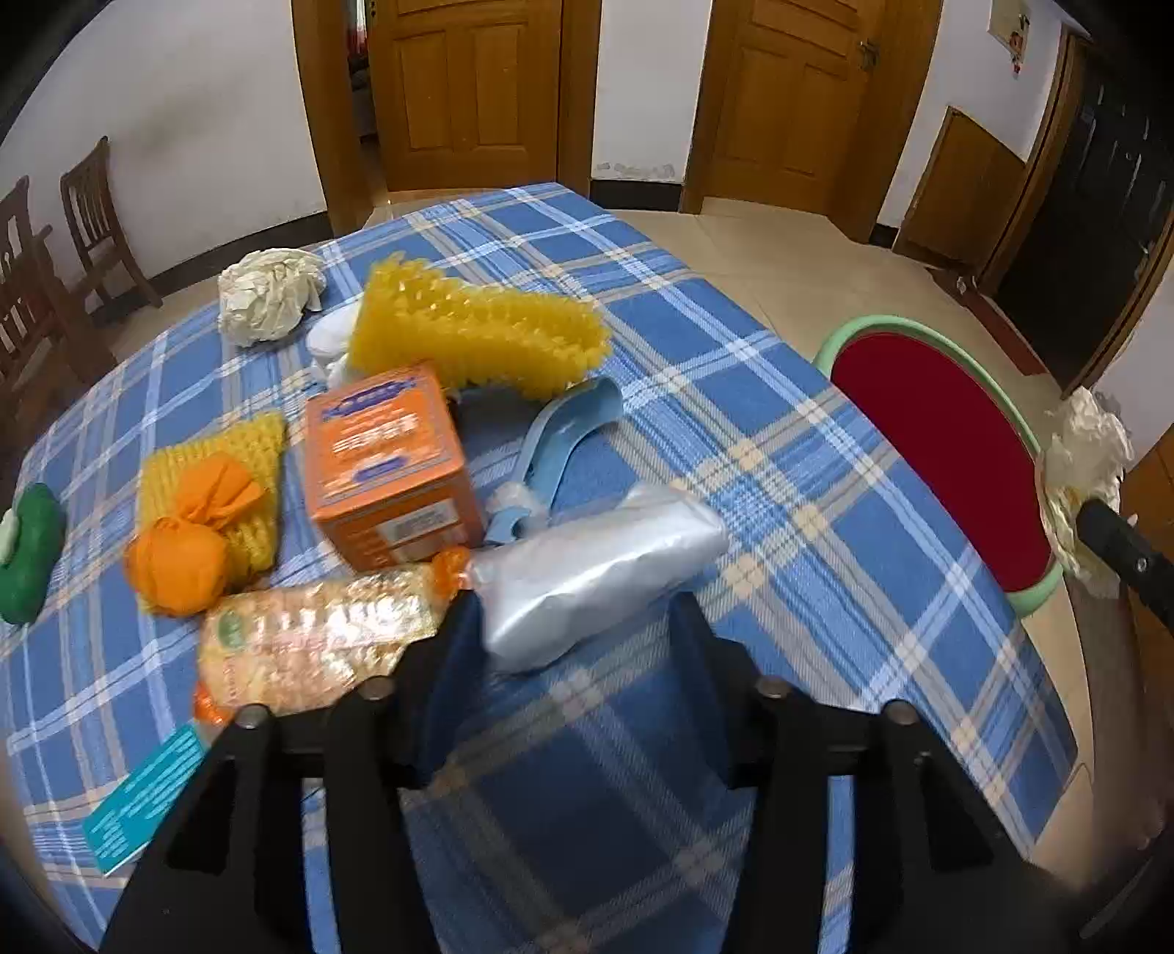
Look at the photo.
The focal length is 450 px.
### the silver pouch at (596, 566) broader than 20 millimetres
Yes.

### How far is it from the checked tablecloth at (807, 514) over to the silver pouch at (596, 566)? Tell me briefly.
~95 millimetres

